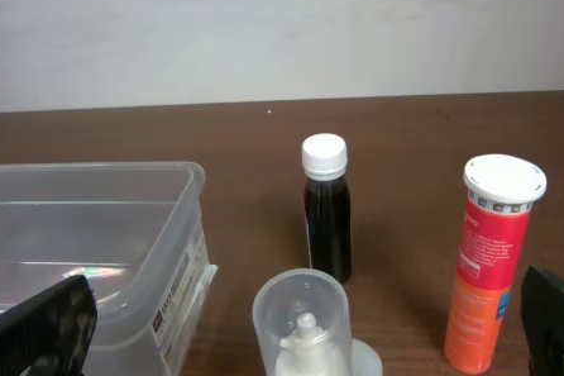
From where this photo was taken, how far away is the white cap at (x=324, y=150) (inches)? Use a full sentence.
The scene depth at the white cap at (x=324, y=150) is 10.6 inches.
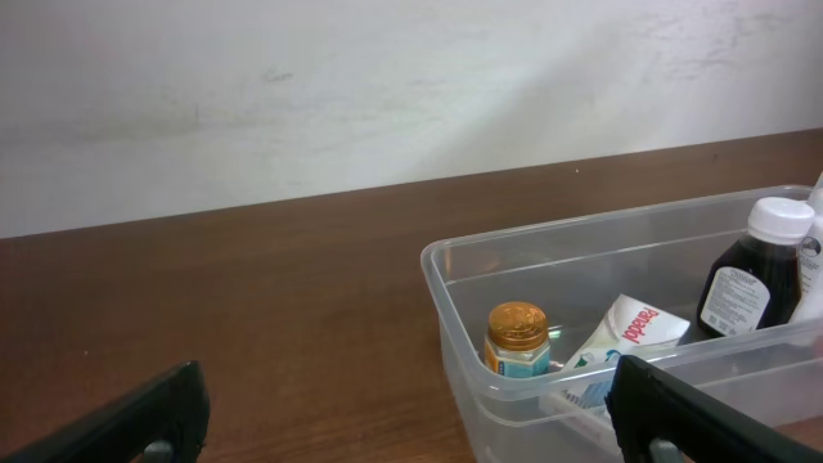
From where this photo was taken, how far away is the white label at (x=738, y=296) (inches)? Use a full sentence.
The scene depth at the white label at (x=738, y=296) is 11.7 inches.
